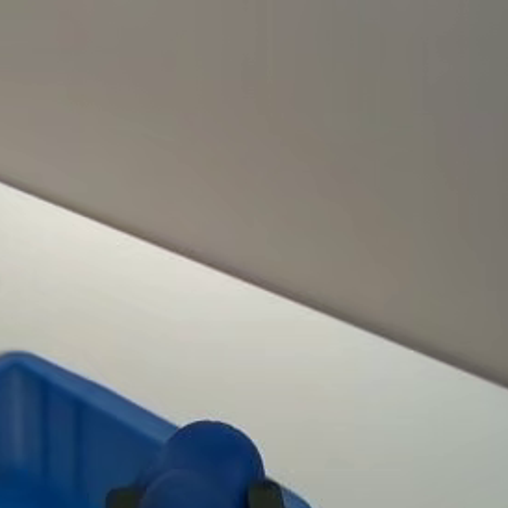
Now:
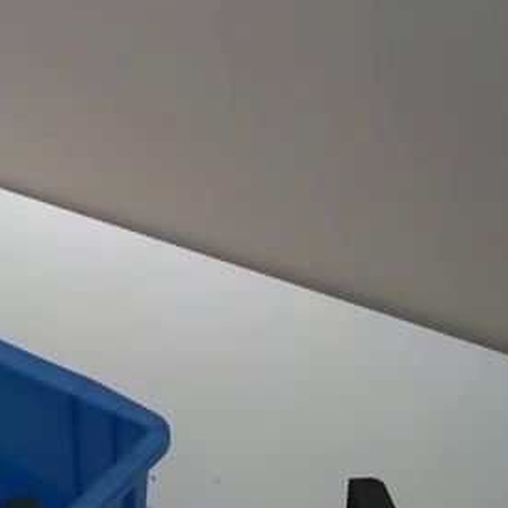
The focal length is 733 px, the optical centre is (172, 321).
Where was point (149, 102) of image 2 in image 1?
[258, 142]
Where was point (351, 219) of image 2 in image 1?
[469, 279]
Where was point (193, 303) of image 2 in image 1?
[295, 355]
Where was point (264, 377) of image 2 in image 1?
[376, 443]
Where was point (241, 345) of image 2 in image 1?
[350, 406]
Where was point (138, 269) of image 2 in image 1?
[234, 314]
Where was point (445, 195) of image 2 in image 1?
out of view
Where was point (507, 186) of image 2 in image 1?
out of view
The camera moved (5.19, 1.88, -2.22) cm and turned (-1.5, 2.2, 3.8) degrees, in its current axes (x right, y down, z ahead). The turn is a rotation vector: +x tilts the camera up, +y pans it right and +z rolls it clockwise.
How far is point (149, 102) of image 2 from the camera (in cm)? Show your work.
Match in image 1: (258, 142)
Lens distortion: small
With the camera's turn undone = (258, 142) rotated by (1.5, -2.2, -3.8) degrees = (217, 118)
Disparity in x = 217 − 149 = 68 px
Pixels from centre = 217 − 172 = 45 px
Depth = (focal length × move right − pixels from centre × move ahead) ÷ disparity = (733 × 5.19 − 45 × (-2.22)) ÷ 68 = (3804.27 − (-99.9)) ÷ 68 = 3904.17 ÷ 68 = 57.4 cm
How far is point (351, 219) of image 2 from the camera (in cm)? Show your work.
Match in image 1: (469, 279)
Lens distortion: small
With the camera's turn undone = (469, 279) rotated by (1.5, -2.2, -3.8) degrees = (433, 242)
Disparity in x = 433 − 351 = 82 px
Pixels from centre = 433 − 172 = 261 px
Depth = (focal length × move right − pixels from centre × move ahead) ÷ disparity = (733 × 5.19 − 261 × (-2.22)) ÷ 82 = (3804.27 − (-579.42)) ÷ 82 = 4383.69 ÷ 82 = 53.5 cm
